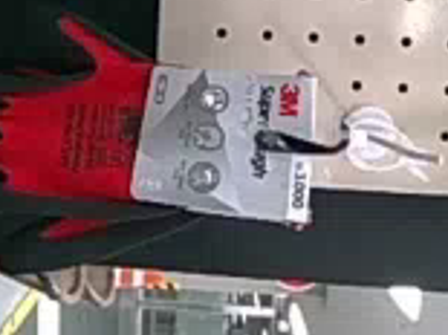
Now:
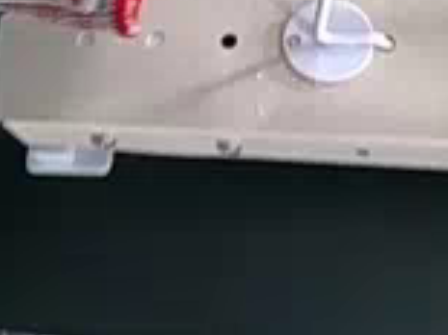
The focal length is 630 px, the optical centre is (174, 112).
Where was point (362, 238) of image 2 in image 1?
[365, 212]
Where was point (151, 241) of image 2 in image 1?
hidden
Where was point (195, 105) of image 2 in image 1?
hidden
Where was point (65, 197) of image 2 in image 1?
hidden
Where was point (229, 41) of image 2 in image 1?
hidden
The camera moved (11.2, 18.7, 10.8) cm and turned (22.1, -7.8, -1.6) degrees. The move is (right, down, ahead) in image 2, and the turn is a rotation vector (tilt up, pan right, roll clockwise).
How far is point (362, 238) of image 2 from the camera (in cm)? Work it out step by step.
Same point in image 1: (365, 212)
Lens distortion: small
Corrected for the turn = (365, 212) rotated by (-22.1, 7.8, 1.6) degrees = (497, 517)
Parallax in y = 517 - 238 = 279 px
Pixels from centre = 517 - 112 = 405 px
Depth = (focal length * move down - pixels from centre * move ahead) / parallax = (630 * 18.7 - 405 * 10.8) / 279 = (11781 - 4374) / 279 = 7407 / 279 = 26.5 cm
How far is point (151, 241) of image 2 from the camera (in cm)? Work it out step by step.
Same point in image 1: hidden, so can't triangulate
Depth by eye ~ 28.3 cm
